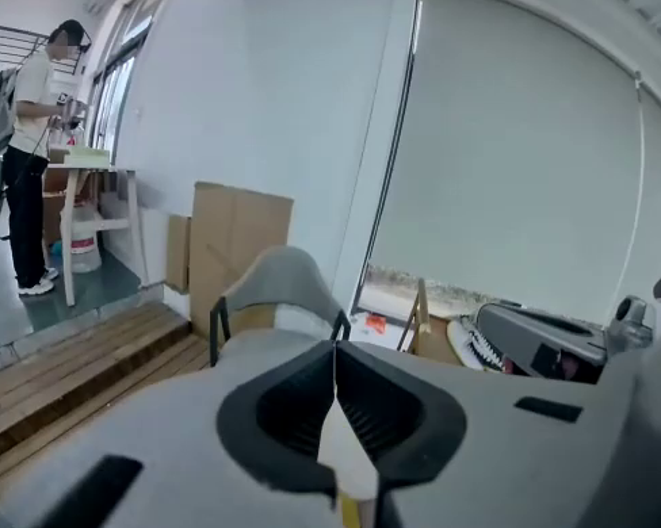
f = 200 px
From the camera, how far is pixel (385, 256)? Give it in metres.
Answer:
1.045 metres
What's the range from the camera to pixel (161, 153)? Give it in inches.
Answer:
42.0 inches
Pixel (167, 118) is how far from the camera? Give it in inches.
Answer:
38.8 inches
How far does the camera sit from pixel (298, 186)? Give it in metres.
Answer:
0.867 metres
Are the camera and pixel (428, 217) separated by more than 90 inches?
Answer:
no
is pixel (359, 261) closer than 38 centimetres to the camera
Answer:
no
